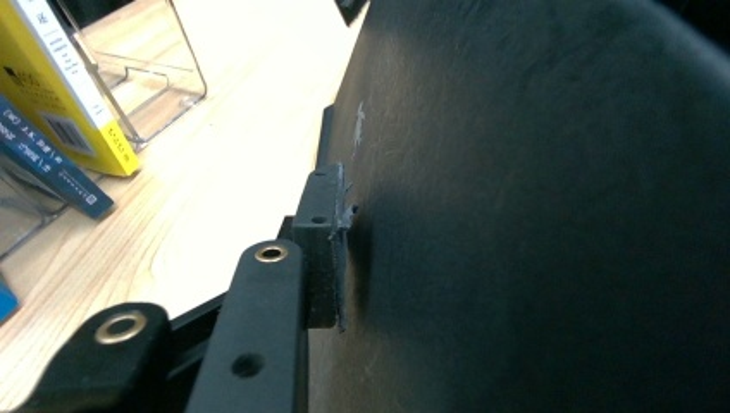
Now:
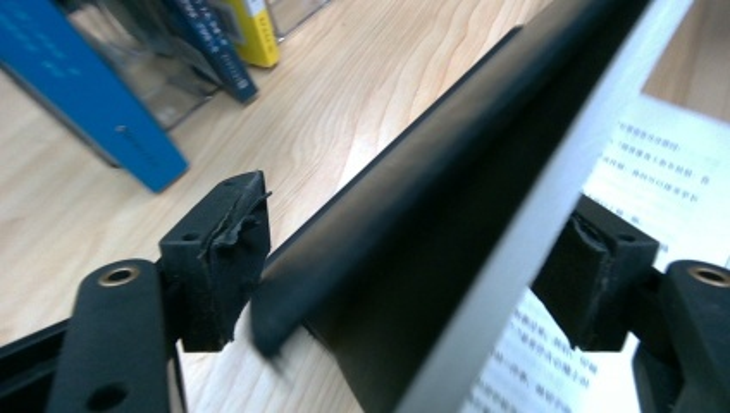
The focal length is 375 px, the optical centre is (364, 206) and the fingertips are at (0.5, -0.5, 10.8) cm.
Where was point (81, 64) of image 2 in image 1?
out of view
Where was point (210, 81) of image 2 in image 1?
[55, 198]
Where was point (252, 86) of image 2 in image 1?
[105, 200]
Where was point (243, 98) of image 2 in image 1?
[95, 214]
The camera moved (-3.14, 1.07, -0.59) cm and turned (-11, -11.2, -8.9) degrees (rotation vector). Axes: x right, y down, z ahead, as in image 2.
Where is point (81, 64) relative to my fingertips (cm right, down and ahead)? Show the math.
Match in image 1: out of view, so can't triangulate
Depth ≈ 16.5 cm
Right of the camera ≈ -12.6 cm
Down from the camera ≈ -6.3 cm
Offset = (right, down, depth) − fingertips = (-12.6, -6.3, 16.5) − (0.5, -0.5, 10.8) = (-13.1, -5.8, 5.7) cm
Between the fingers? no
